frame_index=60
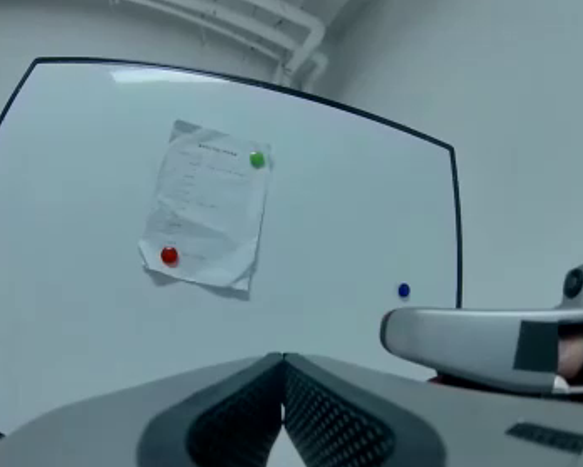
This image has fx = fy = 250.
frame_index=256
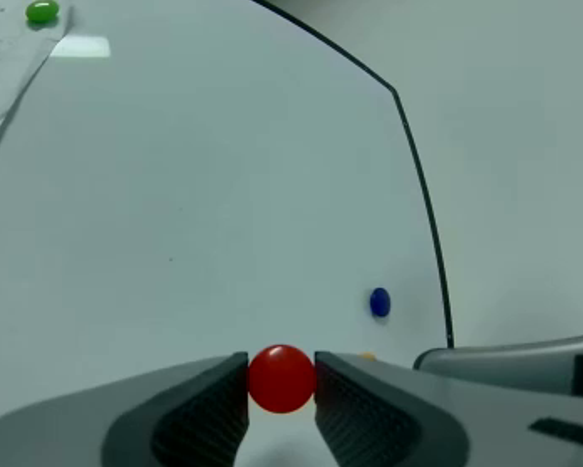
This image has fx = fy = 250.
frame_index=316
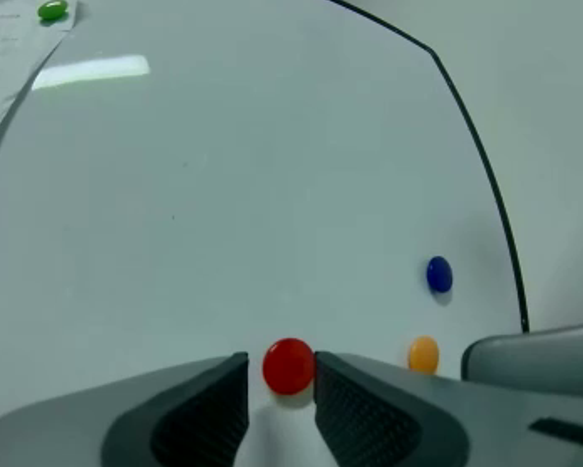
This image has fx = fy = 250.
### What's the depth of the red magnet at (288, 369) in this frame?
about 11.9 centimetres

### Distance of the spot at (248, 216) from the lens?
about 14.5 centimetres

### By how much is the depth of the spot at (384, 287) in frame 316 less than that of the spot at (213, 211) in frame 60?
27.7 centimetres

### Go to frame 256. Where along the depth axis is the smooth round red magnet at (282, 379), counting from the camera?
about 11.0 centimetres

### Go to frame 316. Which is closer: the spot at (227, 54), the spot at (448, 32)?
the spot at (227, 54)

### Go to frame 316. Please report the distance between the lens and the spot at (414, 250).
about 19.1 centimetres

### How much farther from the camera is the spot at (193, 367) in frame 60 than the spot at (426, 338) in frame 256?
9.3 centimetres

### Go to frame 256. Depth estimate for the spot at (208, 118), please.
about 18.8 centimetres

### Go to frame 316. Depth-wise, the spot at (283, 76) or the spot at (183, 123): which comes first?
the spot at (183, 123)

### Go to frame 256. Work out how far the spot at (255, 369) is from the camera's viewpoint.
about 11.1 centimetres

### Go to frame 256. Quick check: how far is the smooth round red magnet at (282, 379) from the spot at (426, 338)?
about 25.9 centimetres

